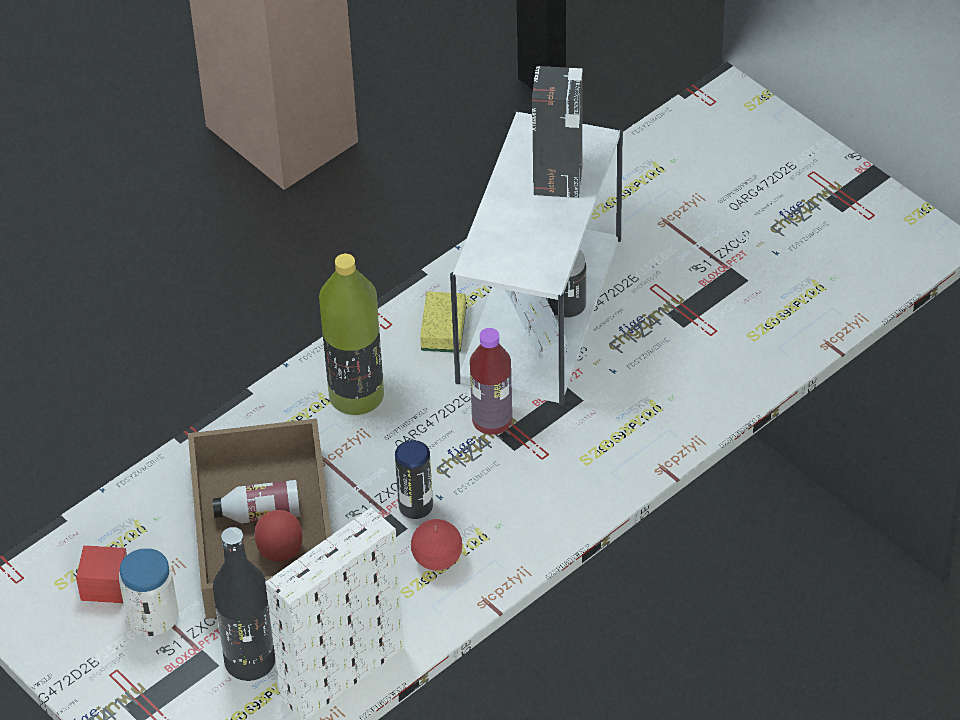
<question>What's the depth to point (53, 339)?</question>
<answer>6.12 metres.</answer>
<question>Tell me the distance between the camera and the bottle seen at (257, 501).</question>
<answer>4.60 metres.</answer>
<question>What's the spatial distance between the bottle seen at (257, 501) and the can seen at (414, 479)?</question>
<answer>0.24 metres.</answer>
